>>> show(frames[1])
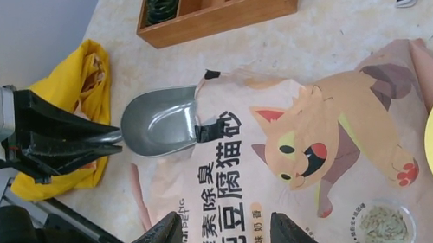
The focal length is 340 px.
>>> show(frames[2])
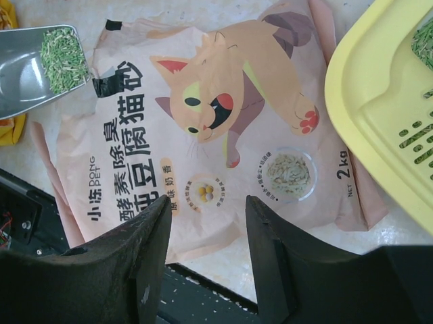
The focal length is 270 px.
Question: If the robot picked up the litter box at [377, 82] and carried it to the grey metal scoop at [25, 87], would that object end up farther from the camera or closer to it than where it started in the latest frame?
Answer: Farther

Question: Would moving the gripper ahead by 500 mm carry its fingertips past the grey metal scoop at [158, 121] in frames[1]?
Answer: Yes

